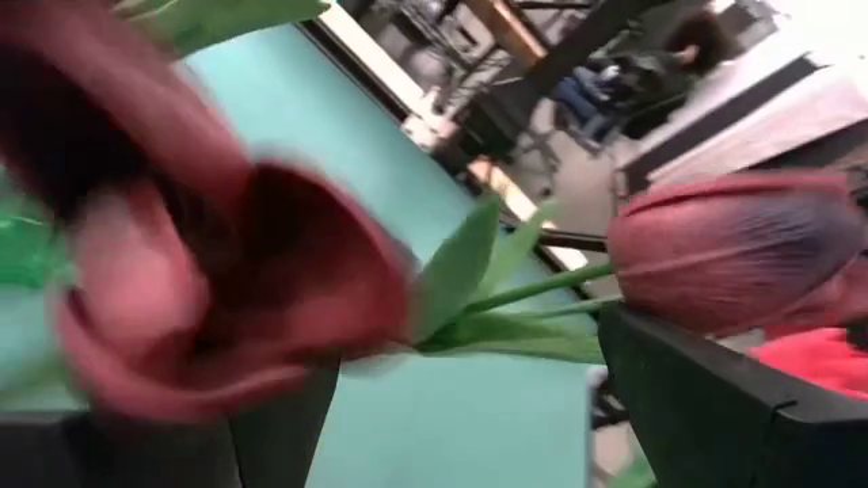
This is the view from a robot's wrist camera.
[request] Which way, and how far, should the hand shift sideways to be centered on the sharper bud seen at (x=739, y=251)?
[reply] Right: 2.1 in
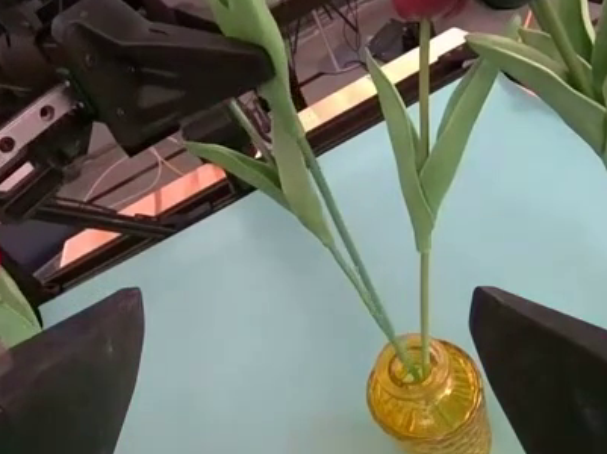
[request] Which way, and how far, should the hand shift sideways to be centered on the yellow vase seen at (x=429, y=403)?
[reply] Right: 3.2 in
